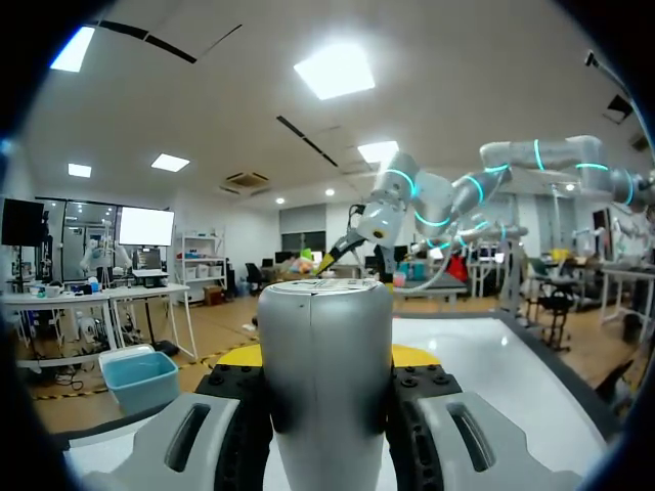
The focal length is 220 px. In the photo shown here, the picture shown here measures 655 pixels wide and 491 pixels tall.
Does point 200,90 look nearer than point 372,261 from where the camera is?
Yes

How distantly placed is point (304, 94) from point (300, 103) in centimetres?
16.4

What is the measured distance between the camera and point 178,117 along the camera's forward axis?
1664mm

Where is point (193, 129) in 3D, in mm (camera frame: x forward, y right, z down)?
(2006, -1764, -1578)

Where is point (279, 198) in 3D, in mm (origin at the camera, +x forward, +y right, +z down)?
(5149, -1302, -1343)

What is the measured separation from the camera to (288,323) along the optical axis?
67 millimetres

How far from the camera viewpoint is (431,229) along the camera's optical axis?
0.54m

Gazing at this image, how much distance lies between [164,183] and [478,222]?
5.17 meters

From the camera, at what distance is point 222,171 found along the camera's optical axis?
342.0 centimetres

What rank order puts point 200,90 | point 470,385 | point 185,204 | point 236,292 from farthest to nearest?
point 236,292
point 185,204
point 200,90
point 470,385

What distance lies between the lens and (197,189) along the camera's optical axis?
4.10m

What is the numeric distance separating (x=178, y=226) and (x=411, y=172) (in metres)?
4.86

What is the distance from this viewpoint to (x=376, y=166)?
3.69 m

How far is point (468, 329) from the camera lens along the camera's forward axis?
519 mm

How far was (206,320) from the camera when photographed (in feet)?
9.46

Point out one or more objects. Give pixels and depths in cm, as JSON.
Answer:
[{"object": "probe", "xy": [325, 400], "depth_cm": 6.3}]

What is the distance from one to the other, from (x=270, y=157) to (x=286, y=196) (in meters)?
1.93

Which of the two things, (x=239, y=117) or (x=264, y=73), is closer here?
(x=264, y=73)
